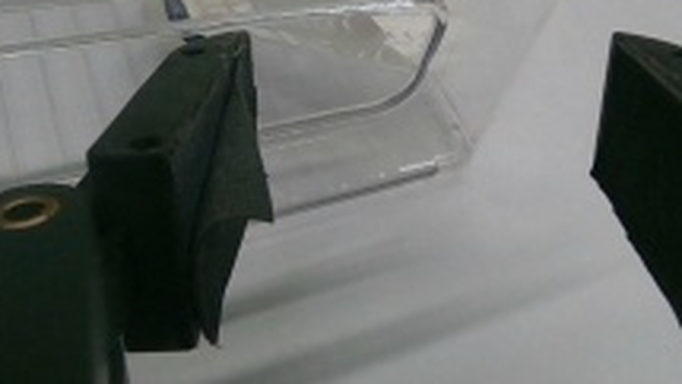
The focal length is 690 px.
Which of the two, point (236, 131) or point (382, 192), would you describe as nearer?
point (236, 131)

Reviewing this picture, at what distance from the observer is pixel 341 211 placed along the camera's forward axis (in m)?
0.171

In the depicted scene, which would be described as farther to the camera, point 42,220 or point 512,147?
point 512,147

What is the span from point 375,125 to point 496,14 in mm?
53

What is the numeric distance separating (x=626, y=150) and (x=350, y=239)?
3.11 inches

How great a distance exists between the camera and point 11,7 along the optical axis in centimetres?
8.9

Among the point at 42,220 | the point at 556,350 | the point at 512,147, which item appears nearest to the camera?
the point at 42,220

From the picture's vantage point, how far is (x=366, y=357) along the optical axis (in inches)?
5.96

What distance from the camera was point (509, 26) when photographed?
139mm

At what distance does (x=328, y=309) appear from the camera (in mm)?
156

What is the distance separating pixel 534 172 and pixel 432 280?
49 mm

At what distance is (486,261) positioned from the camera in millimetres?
171

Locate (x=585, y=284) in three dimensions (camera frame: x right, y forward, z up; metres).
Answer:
(0.062, 0.173, -0.023)

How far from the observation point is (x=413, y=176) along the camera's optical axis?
0.178 m

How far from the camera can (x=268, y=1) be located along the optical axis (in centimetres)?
10.2

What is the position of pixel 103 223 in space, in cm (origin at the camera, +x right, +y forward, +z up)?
(-2.6, 7.9, -0.3)

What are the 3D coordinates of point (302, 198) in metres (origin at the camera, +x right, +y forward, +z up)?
(-0.009, 0.167, -0.001)

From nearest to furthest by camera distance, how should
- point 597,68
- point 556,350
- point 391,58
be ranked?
point 391,58 → point 556,350 → point 597,68

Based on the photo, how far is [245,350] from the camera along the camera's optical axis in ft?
0.483

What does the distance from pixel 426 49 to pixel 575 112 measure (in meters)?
0.093

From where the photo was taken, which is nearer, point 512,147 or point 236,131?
point 236,131

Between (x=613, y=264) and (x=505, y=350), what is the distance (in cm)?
4.3

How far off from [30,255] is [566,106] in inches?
6.87
